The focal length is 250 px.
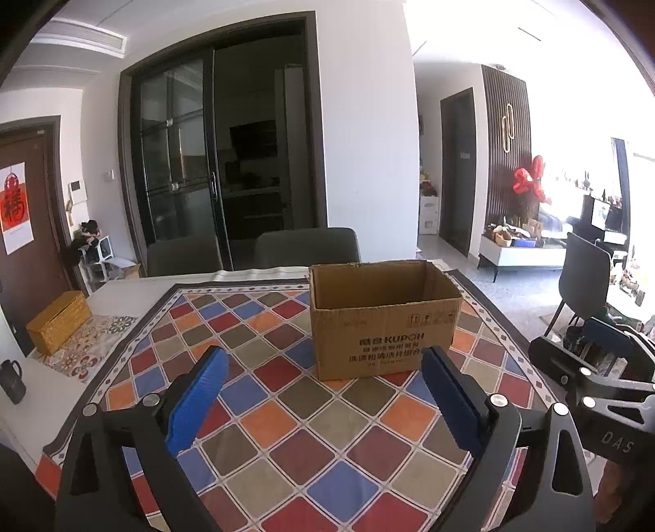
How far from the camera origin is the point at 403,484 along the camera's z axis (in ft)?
0.728

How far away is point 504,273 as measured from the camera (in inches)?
89.68

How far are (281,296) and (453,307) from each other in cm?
45.3

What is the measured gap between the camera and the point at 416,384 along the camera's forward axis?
0.373 m

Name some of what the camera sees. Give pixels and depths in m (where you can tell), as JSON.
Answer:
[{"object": "dark mug", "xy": [12, 381]}, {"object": "open brown cardboard box", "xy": [385, 327], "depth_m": 0.346}, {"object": "checked tablecloth", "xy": [287, 409], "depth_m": 0.347}, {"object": "yellow woven box", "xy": [59, 321]}]

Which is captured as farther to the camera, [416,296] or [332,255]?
[332,255]

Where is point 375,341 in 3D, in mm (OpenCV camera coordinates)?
(75, 93, 358)

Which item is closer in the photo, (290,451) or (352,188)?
(290,451)

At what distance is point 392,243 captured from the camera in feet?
5.257

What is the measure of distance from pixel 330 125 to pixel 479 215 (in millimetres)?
1979

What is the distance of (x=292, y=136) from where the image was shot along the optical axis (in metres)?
1.468

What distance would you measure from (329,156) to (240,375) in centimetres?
130.9

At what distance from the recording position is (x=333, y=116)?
124.5 centimetres

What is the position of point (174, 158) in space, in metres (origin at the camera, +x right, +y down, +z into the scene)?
(-1.078, -0.865, 1.431)

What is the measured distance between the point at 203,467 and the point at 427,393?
35.9 centimetres

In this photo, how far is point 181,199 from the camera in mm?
1565

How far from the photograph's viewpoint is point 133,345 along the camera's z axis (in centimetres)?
47.3

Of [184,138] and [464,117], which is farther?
[464,117]
